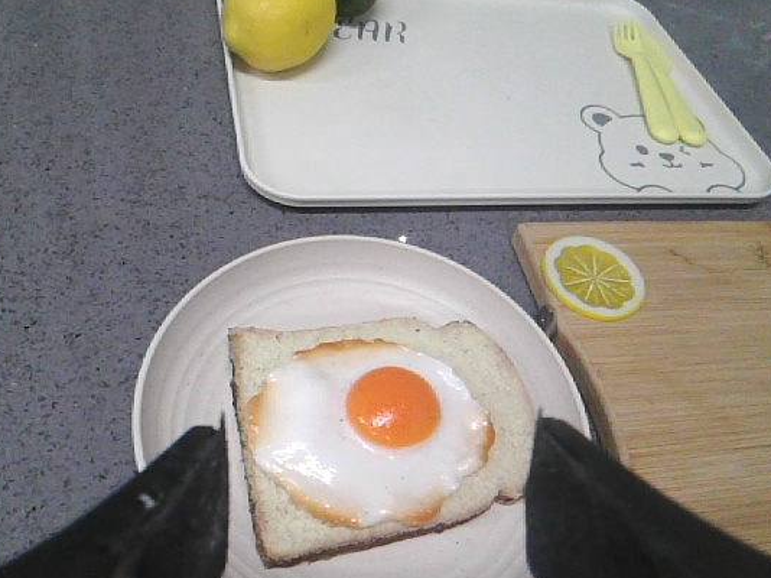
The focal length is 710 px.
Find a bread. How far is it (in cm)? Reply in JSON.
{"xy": [292, 536], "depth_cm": 27.5}
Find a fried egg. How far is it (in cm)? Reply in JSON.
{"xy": [368, 428], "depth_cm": 30.0}
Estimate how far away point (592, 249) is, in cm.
40.8
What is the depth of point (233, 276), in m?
0.340
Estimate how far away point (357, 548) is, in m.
0.286
